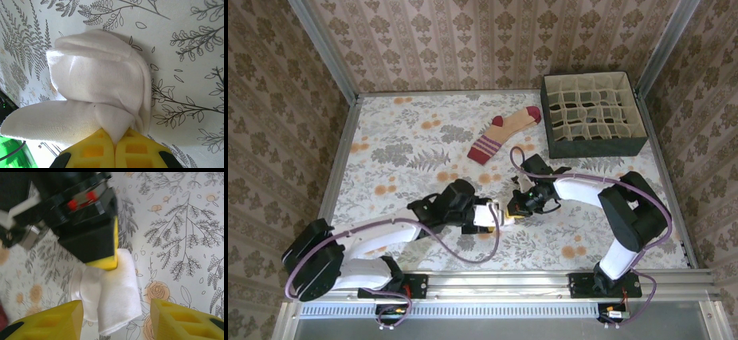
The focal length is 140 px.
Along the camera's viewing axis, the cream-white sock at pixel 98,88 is 0.091 metres out.
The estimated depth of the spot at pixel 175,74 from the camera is 0.071 metres.
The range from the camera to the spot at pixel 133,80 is 0.080 metres.
